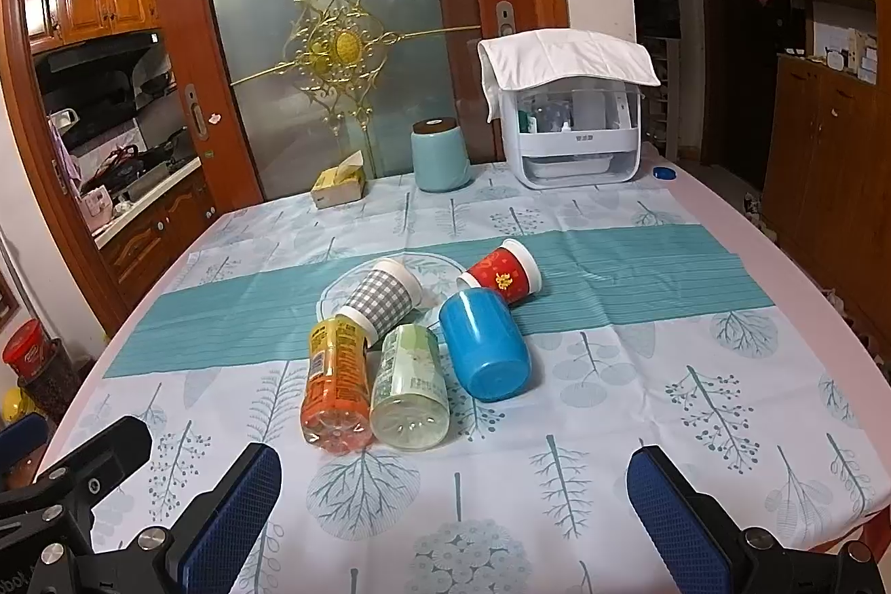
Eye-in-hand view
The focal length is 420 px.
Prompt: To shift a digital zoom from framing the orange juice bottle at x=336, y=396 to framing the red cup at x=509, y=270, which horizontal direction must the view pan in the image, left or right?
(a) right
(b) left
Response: (a) right

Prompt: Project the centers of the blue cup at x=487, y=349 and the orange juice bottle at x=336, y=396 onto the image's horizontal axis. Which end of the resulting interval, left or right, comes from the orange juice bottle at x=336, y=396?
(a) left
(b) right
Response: (a) left

